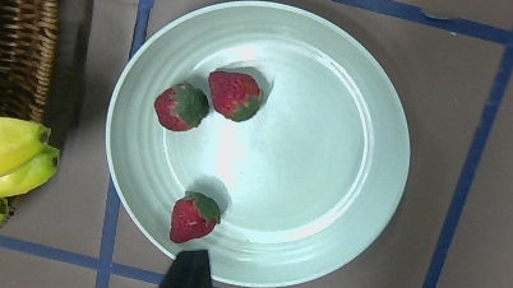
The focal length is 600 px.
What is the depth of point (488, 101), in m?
0.400
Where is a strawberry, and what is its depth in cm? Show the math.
Pixel: (232, 89)
Edge pixels: (231, 119), (236, 71)
Size in the image = √((236 − 231)² + (119 − 71)²) = 48 px
Actual size ≈ 3.1 cm
Distance from the camera = focal length × actual size ÷ size in the image = 600 × 3.1 ÷ 48 = 38.8 cm
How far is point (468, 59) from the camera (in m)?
0.392
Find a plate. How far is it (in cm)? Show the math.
Pixel: (306, 177)
Edge pixels: (123, 74), (393, 212)
Size in the image = √((393 − 123)² + (212 − 74)²) = 303 px
Actual size ≈ 19.7 cm
Distance from the camera = focal length × actual size ÷ size in the image = 600 × 19.7 ÷ 303 = 39.0 cm
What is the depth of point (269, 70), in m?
0.394
